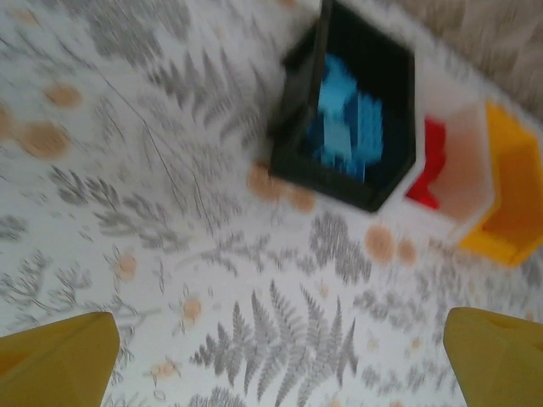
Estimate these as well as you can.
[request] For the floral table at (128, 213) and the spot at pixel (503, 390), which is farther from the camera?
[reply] floral table at (128, 213)
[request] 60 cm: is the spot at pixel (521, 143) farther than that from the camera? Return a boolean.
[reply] false
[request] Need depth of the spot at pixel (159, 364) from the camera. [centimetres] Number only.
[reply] 23.0
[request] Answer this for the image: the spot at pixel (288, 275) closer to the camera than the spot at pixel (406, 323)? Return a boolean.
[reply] true
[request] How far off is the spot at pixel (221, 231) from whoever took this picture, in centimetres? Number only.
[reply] 27.7
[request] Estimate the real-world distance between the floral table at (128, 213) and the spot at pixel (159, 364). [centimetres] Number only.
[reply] 11.0
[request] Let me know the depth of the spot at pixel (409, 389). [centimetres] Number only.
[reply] 32.8
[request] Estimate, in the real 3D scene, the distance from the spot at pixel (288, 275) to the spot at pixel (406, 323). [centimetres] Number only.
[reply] 15.3
